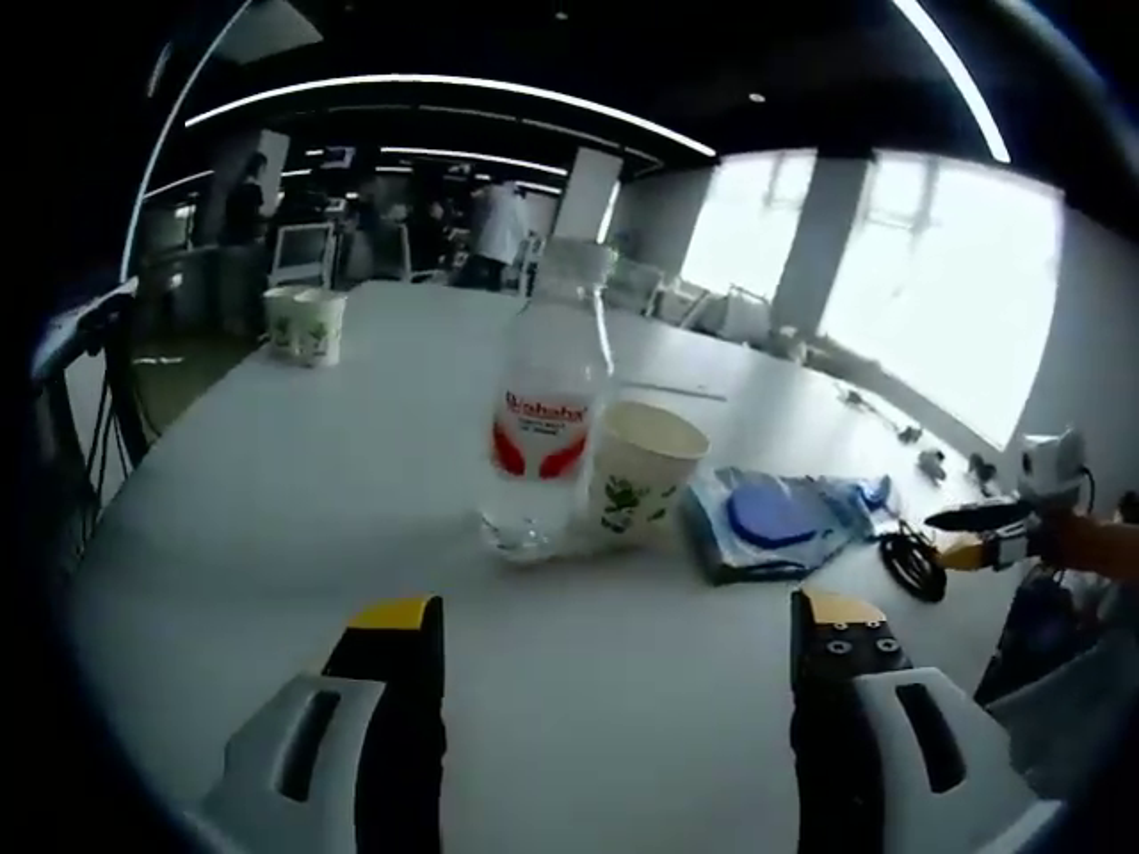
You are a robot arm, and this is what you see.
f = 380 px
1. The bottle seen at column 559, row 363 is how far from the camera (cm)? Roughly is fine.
Approximately 16 cm.
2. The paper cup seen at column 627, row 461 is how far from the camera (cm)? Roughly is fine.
Approximately 21 cm.
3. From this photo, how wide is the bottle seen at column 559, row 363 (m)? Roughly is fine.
It's about 0.05 m across.
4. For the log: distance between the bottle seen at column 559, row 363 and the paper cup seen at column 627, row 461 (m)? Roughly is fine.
Looks like 0.08 m.
